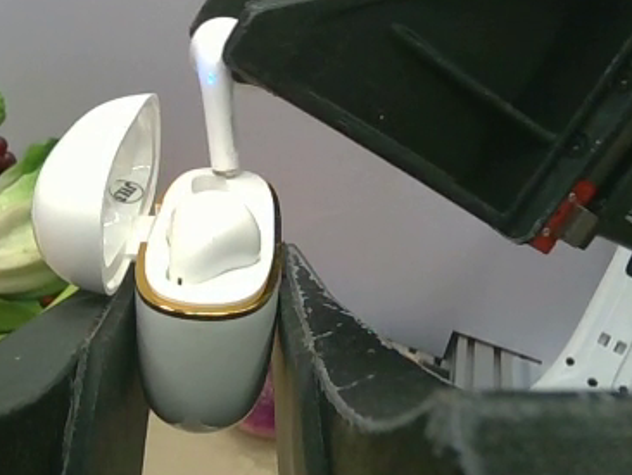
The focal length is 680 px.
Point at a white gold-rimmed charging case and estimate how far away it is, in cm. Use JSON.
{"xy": [202, 334], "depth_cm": 9.9}
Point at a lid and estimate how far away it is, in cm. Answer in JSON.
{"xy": [95, 182], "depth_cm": 9.9}
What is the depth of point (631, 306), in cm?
44.1
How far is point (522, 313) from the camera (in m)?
0.74
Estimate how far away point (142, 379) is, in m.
0.10
